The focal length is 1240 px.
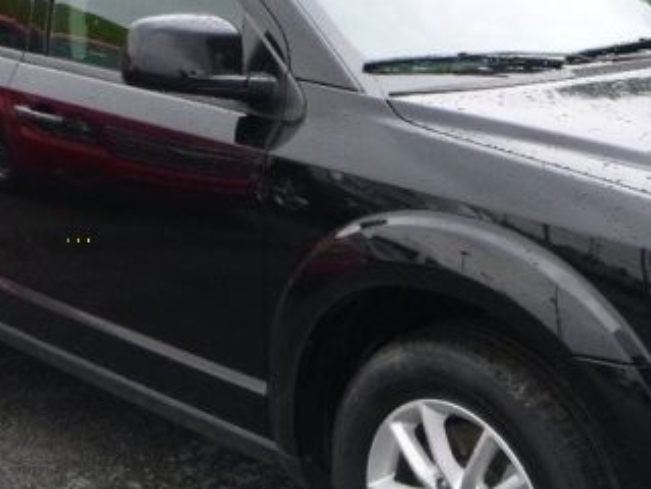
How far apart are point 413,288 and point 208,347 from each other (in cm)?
78

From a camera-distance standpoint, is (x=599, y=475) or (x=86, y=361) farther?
(x=86, y=361)

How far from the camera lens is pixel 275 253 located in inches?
116

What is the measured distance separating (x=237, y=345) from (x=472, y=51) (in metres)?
0.94

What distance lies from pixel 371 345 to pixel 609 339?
74 cm

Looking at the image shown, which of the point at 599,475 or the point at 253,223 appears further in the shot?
the point at 253,223

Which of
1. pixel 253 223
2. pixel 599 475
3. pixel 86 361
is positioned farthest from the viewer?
pixel 86 361

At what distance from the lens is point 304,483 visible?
3.10 metres

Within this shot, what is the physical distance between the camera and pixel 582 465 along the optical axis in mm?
2355

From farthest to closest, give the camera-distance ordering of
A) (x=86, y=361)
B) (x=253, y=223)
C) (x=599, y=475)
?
(x=86, y=361)
(x=253, y=223)
(x=599, y=475)

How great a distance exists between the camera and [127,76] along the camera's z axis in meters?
3.07

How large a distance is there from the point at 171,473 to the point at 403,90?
60.6 inches

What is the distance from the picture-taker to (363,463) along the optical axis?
9.22 feet

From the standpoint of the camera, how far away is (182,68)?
9.50ft

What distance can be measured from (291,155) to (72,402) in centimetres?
185

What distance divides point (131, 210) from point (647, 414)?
1.61 m

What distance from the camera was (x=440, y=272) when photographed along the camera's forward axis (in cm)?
251

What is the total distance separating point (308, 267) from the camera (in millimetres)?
2813

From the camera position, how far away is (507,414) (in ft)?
8.03

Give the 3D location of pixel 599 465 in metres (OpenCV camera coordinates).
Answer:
(0.52, 0.42, 2.35)

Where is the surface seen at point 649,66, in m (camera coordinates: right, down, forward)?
(0.86, -0.47, 3.21)

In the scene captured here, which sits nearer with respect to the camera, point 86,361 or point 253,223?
point 253,223

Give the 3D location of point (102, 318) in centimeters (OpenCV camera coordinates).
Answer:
(-61, 20, 355)
